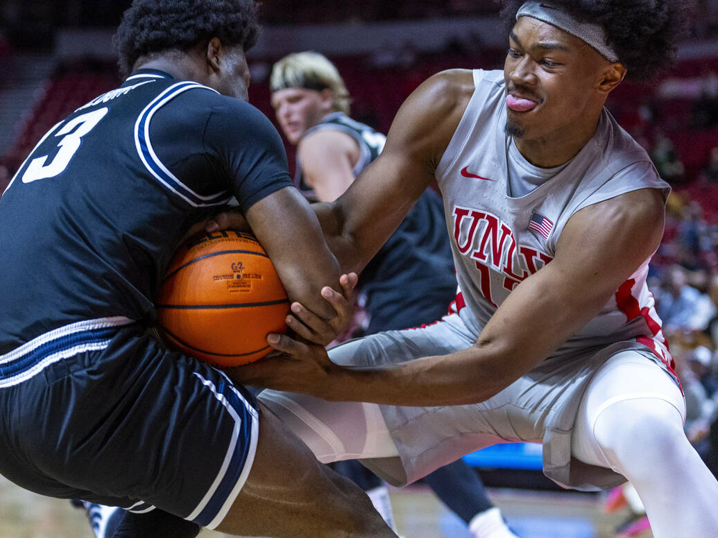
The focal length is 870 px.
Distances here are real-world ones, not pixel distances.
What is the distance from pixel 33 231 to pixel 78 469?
580mm

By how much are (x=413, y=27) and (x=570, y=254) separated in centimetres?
1878

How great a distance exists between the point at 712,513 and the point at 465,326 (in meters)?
1.06

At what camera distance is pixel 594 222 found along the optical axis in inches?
97.6

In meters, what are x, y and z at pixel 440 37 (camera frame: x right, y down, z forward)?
(1.87, -5.36, 20.15)

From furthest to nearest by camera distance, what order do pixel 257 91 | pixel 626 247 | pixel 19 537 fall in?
pixel 257 91 → pixel 19 537 → pixel 626 247

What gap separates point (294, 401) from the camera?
2.67 meters

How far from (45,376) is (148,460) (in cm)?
31

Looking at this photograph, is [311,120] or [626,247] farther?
[311,120]

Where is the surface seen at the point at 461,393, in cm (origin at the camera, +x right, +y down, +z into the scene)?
(29, 35, 246)

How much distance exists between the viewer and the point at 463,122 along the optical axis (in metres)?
2.84

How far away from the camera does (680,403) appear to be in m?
2.42

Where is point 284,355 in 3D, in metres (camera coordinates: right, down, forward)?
(-0.20, 0.23, 2.35)

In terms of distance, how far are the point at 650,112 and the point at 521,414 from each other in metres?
14.6

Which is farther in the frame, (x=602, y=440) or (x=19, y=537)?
(x=19, y=537)

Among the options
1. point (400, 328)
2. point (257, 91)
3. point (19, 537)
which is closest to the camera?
point (400, 328)

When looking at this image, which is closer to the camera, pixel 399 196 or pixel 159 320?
pixel 159 320

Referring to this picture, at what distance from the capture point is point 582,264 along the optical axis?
95.9 inches

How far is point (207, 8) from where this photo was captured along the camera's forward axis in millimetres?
2447

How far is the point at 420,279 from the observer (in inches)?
157

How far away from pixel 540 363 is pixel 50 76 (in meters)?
20.1

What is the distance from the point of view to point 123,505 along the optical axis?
91.0 inches

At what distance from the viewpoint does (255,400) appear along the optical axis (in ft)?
7.42
